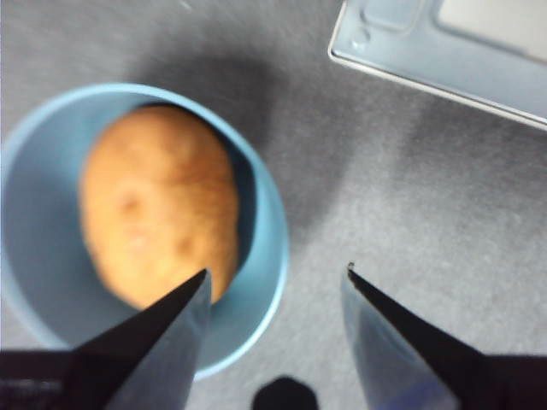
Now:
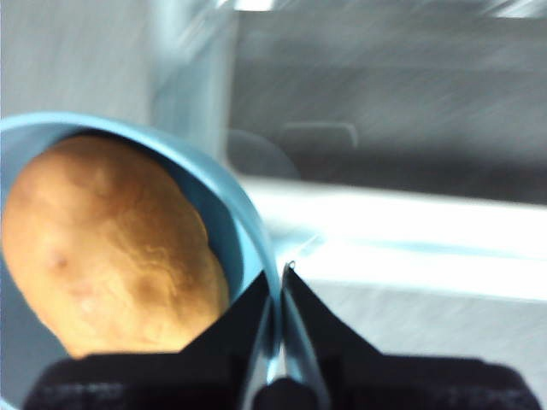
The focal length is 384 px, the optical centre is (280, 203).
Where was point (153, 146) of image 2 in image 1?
moved
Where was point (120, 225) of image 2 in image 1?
moved
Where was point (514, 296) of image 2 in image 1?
out of view
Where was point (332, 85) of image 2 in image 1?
out of view
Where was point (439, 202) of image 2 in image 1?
out of view
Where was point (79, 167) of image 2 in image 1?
moved
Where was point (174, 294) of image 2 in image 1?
moved
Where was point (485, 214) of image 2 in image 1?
out of view
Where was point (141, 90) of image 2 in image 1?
out of view
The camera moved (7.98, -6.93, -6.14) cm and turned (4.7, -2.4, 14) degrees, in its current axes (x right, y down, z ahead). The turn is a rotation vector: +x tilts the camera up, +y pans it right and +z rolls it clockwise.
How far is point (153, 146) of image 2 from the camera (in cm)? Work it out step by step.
Same point in image 1: it moved, so can't triangulate
Depth ≈ 10.2 cm
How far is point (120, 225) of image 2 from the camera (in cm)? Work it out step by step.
Same point in image 1: it moved, so can't triangulate
Depth ≈ 11.6 cm
